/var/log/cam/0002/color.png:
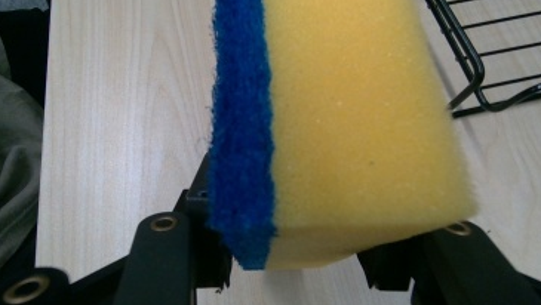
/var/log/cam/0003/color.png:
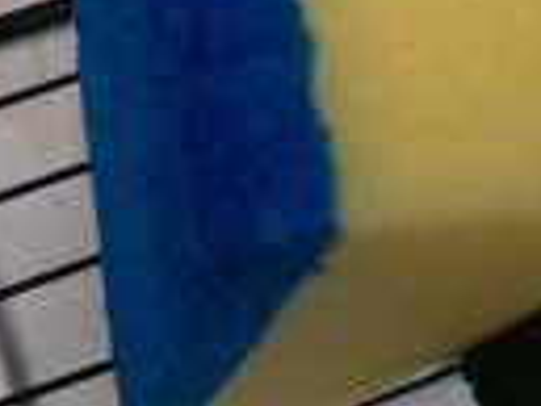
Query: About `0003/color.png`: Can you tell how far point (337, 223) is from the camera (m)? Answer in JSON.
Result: {"value_m": 0.049}
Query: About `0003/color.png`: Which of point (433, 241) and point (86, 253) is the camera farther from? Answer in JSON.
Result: {"value": "point (86, 253)"}
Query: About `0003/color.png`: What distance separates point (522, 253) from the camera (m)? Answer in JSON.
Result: {"value_m": 0.061}
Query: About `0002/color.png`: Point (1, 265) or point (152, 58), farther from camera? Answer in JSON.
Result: {"value": "point (1, 265)"}
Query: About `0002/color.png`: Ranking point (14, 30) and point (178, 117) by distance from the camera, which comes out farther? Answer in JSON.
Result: {"value": "point (14, 30)"}
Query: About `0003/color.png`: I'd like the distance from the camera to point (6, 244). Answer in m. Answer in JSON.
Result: {"value_m": 0.191}
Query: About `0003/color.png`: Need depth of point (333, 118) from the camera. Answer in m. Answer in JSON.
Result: {"value_m": 0.050}
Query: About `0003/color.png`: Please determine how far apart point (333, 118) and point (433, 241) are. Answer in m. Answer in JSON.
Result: {"value_m": 0.010}
